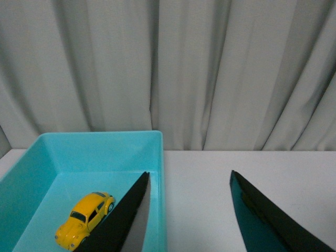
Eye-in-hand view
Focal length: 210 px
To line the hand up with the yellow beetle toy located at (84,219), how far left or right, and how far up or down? Left by 137 mm and down by 211 mm
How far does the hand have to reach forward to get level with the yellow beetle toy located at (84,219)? 130 mm
